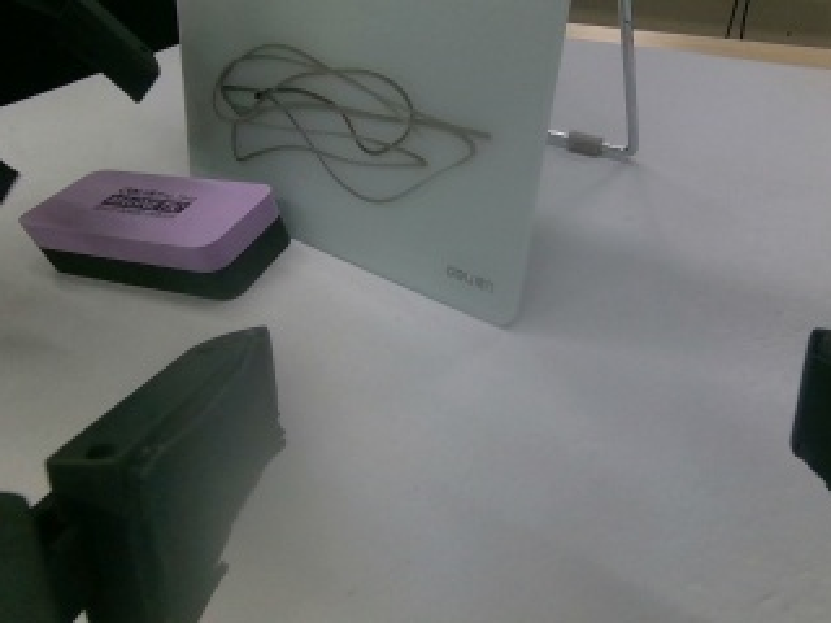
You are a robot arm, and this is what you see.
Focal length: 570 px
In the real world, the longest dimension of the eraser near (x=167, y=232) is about 115 millimeters.
